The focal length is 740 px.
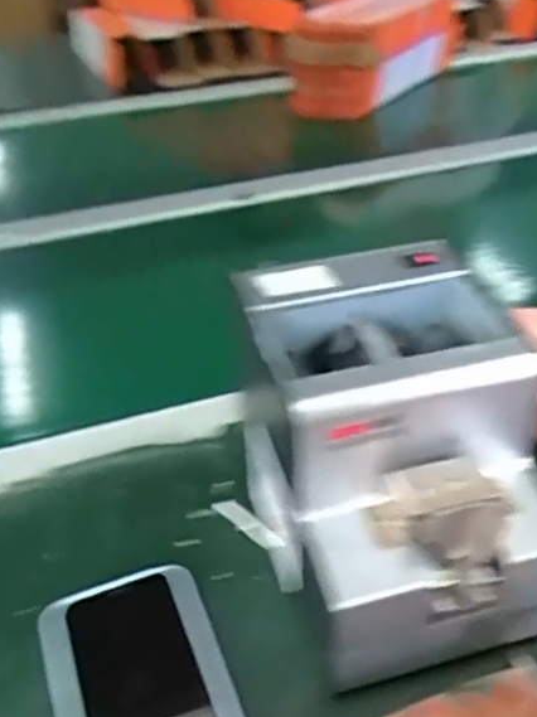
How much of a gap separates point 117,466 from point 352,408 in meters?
0.20

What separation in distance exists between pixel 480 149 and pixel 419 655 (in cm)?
67.6

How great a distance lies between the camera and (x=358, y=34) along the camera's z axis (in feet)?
3.10

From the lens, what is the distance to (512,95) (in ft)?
4.06

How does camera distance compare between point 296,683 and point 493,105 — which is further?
point 493,105

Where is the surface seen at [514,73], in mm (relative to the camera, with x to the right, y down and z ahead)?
(400, -462, 1208)

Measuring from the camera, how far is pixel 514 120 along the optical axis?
1274 mm

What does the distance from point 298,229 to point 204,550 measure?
48.5cm

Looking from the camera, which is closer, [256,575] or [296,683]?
[296,683]

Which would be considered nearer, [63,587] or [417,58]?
[63,587]

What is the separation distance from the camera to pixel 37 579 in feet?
1.39

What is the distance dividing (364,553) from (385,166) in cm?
60.1

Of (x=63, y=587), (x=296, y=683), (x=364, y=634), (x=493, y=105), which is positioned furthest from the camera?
(x=493, y=105)

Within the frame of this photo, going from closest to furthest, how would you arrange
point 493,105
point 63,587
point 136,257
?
point 63,587
point 136,257
point 493,105

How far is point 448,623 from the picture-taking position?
0.35m

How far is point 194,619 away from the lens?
0.39 meters

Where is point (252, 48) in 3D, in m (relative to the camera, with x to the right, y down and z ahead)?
(-0.026, -0.509, 1.235)

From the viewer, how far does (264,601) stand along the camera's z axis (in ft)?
1.34

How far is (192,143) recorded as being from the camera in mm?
1139

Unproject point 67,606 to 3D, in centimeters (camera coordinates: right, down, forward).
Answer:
(-10.8, 13.4, 39.9)

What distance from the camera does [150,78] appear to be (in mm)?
1101

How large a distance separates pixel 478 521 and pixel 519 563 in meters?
0.03

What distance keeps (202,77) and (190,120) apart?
0.07 m
